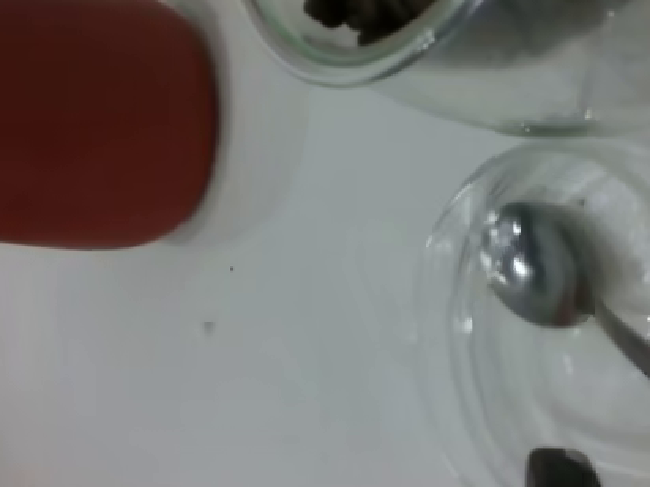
between the point at (458, 267) and the point at (600, 159) which is further from camera point at (458, 267)
Is the distance from the camera to the point at (316, 263) smaller than the distance from the camera to the point at (499, 202)? no
Depth estimate for the point at (246, 473), please. Answer in inches. Just the number. 12.7
checking depth order, the point at (131, 11) or the point at (436, 479) nearer the camera? point at (436, 479)
Using depth, how far is the point at (316, 263) from the point at (458, 267)? Answer in inches. Just the number. 2.5
What is the distance between the point at (246, 473) and the point at (600, 159), measured point to point? Answer in inches. Just the number. 7.0
